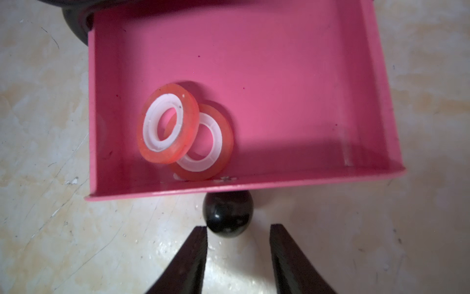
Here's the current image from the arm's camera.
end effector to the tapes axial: 3.8 cm.
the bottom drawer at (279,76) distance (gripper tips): 10.1 cm.
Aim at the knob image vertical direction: Up.
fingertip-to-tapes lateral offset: 3.2 cm left.
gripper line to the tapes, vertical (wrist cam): 4.4 cm up.
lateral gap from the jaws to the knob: 0.5 cm left.
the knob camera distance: 9.0 cm.
